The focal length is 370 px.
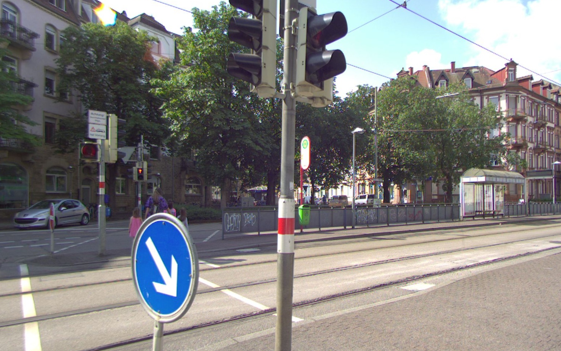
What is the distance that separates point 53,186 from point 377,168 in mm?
27705

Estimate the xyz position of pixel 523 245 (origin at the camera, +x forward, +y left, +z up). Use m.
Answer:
(10.32, -6.97, -1.93)

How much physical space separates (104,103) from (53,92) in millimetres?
3990

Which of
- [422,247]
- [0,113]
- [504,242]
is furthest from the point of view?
[0,113]

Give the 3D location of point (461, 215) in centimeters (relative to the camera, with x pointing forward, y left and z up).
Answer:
(2209, -1107, -236)

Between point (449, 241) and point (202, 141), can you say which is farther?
point (202, 141)

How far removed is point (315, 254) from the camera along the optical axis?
854 centimetres

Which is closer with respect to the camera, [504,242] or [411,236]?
[504,242]

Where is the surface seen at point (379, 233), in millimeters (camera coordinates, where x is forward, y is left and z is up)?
(13198, -3607, -2048)

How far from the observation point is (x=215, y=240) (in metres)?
10.9

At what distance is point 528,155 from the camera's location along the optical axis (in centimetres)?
5302

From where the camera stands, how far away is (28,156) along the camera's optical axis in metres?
26.2

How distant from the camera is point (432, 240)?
1139 centimetres

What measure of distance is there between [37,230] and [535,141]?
6259cm

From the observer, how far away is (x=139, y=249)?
9.04 metres

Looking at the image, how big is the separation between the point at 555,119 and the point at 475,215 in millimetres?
51240

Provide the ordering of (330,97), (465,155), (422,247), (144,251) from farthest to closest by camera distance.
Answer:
(465,155) → (422,247) → (144,251) → (330,97)

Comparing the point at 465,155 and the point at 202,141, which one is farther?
the point at 465,155

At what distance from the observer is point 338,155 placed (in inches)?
1309

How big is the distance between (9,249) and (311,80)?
10626 mm

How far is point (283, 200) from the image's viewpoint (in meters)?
2.97

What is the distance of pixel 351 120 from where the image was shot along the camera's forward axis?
2692cm

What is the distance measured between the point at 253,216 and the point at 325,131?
671 inches
